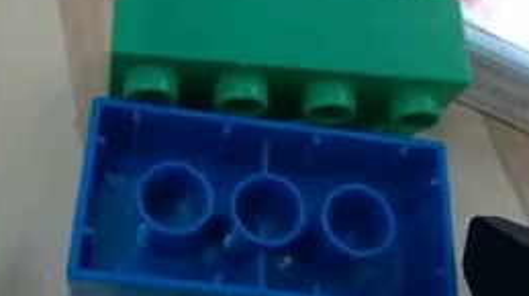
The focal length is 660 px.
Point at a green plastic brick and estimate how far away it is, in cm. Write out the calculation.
Location: (289, 37)
Endpoints: (112, 27), (471, 70)
Size in pixels = √((471 − 112)² + (70 − 27)²) = 362 px
Physical size ≈ 6.4 cm
Depth = focal length × physical size / size in pixels = 660 × 6.4 / 362 = 11.7 cm
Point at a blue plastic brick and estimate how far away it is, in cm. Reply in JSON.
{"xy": [266, 211], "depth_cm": 11.4}
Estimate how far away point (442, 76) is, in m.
0.115
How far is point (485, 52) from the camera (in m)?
0.136
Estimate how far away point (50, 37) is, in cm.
14.7
